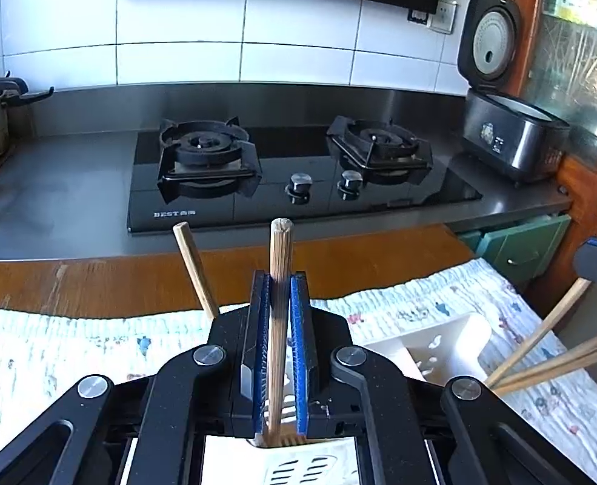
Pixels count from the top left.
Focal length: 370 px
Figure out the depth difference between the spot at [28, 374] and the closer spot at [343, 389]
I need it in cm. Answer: 22.7 cm
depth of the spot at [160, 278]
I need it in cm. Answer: 46.6 cm
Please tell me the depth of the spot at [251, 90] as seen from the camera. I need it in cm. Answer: 91.7 cm
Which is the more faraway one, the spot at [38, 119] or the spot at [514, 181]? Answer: the spot at [514, 181]
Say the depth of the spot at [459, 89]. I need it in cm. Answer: 115.0 cm
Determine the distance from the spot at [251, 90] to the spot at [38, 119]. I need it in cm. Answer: 58.0 cm
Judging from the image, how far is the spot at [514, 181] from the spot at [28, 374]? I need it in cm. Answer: 109.0 cm
